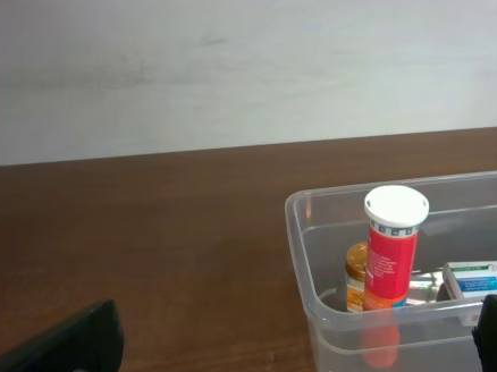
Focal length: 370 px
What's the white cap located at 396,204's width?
Approximately 3.4 centimeters
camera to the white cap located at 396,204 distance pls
Approximately 20.2 centimeters
